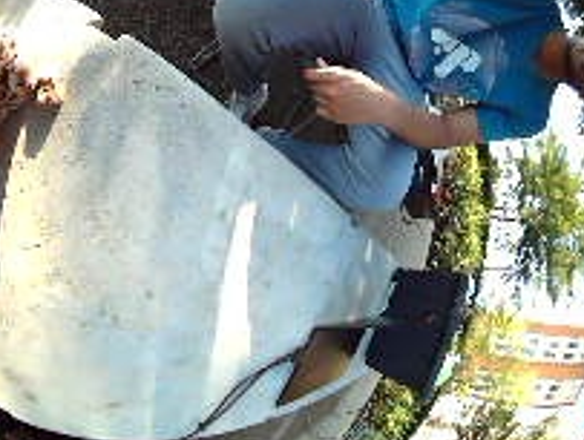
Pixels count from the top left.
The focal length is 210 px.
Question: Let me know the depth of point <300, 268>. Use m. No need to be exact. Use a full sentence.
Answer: The range from the camera to point <300, 268> is 0.42 m.

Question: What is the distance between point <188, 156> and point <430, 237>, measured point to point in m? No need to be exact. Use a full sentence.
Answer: From point <188, 156> to point <430, 237> it is 4.23 m.

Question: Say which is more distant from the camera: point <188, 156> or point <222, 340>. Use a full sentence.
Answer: Between point <188, 156> and point <222, 340>, the greater distance from the camera belongs to point <222, 340>.

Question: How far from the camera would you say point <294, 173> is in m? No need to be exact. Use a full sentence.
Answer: The z-distance from the camera to point <294, 173> is 0.38 m.

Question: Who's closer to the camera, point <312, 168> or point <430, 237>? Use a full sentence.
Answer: Out of point <312, 168> and point <430, 237>, closest to the camera is point <312, 168>.

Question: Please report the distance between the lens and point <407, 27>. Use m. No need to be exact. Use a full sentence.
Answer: Relative to the camera, point <407, 27> sits at a depth of 0.34 m.

